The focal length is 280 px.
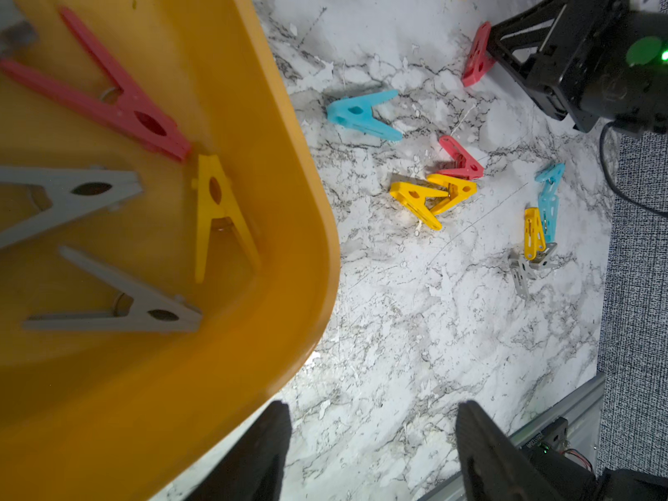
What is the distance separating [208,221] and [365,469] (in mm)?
201

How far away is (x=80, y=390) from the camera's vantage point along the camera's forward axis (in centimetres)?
12.7

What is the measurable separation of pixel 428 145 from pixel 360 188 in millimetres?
74

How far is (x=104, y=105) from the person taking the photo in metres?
0.117

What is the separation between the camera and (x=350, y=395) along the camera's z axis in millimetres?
197

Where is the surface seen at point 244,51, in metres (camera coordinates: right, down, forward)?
(-0.028, -0.060, 0.096)

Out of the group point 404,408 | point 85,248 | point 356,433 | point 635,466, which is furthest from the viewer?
point 635,466

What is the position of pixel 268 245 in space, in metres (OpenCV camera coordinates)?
(-0.032, -0.002, 0.149)

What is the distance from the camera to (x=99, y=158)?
0.126 metres

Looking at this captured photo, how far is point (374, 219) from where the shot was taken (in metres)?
0.196

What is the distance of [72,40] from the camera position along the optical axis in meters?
0.119

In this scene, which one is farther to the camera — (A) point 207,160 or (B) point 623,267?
(B) point 623,267

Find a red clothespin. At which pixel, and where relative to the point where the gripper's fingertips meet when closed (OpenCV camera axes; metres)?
(477, 56), offset (0.109, -0.203, 0.128)

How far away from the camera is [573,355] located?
1.295 feet

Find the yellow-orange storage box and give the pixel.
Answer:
[307,218]

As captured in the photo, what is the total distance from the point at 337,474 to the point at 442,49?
30.9cm

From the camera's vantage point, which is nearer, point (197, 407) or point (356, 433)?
point (197, 407)

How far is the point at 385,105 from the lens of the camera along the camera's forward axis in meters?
0.192

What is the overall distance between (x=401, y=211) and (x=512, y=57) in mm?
153
